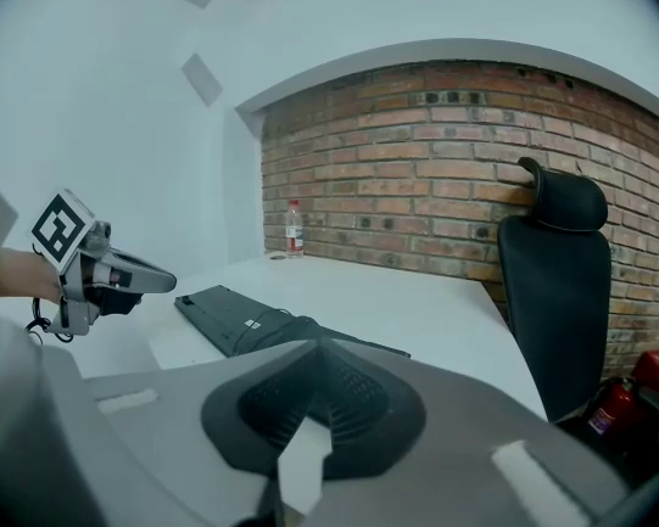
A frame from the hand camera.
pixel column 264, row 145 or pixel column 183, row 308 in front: pixel column 183, row 308
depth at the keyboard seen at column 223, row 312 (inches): 11.6
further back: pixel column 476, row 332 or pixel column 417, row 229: pixel column 417, row 229
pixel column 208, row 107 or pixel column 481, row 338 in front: pixel column 481, row 338
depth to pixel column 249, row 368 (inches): 2.8
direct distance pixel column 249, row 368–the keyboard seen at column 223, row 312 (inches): 10.7
